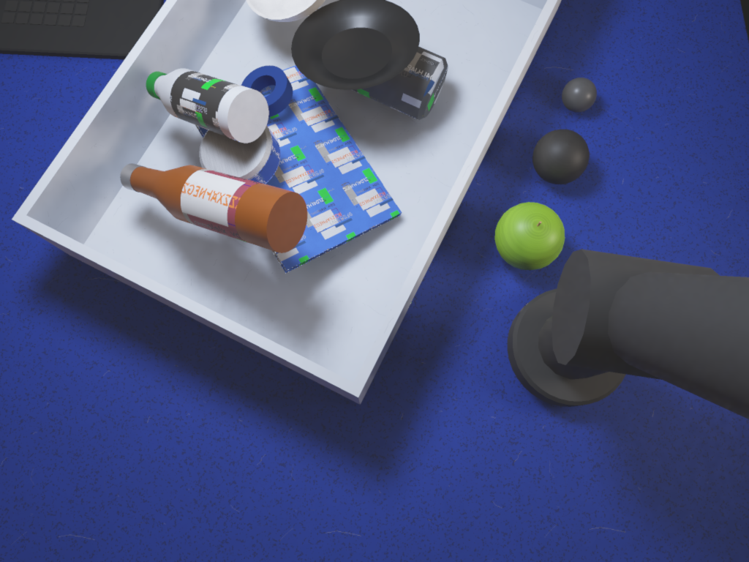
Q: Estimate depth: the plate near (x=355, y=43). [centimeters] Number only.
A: 69.9
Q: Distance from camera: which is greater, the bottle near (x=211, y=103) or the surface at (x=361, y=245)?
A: surface at (x=361, y=245)
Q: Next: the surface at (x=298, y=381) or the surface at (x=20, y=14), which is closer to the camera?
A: surface at (x=298, y=381)
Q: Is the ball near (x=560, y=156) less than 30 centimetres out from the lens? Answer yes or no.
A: No
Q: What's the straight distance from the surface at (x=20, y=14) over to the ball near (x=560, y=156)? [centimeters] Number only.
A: 73.5
